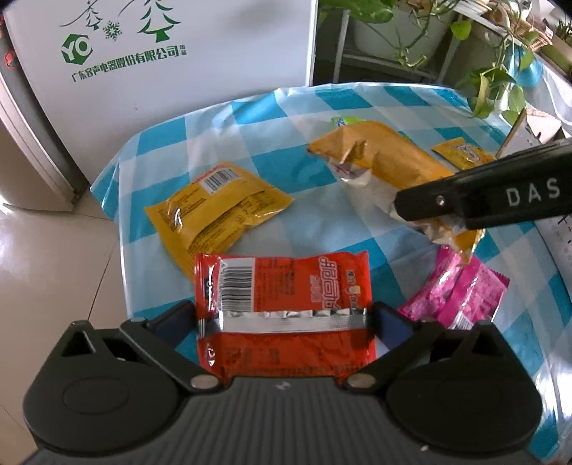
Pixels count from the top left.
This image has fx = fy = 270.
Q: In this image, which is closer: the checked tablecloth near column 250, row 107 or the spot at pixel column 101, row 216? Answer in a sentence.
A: Depth-wise, of the checked tablecloth near column 250, row 107 and the spot at pixel column 101, row 216, the nearer is the checked tablecloth near column 250, row 107.
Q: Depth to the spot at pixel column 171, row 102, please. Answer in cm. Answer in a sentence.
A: From the viewpoint of this photo, the spot at pixel column 171, row 102 is 32.4 centimetres away.
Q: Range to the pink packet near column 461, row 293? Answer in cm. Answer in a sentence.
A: The distance between the lens and the pink packet near column 461, row 293 is 13.7 centimetres.
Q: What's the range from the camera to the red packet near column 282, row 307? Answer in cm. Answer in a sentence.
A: The photo places the red packet near column 282, row 307 at a depth of 12.3 centimetres.
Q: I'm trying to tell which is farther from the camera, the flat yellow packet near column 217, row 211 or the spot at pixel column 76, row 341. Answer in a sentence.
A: Between the spot at pixel column 76, row 341 and the flat yellow packet near column 217, row 211, the one that lies farther from the camera is the flat yellow packet near column 217, row 211.
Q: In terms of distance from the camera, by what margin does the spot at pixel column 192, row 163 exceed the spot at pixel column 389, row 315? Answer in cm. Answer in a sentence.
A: Taking the spot at pixel column 389, row 315 as the reference, the spot at pixel column 192, row 163 is farther away by 11.0 centimetres.
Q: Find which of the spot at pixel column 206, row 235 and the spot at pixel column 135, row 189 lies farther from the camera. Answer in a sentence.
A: Of the spot at pixel column 206, row 235 and the spot at pixel column 135, row 189, the one sitting further away is the spot at pixel column 135, row 189.
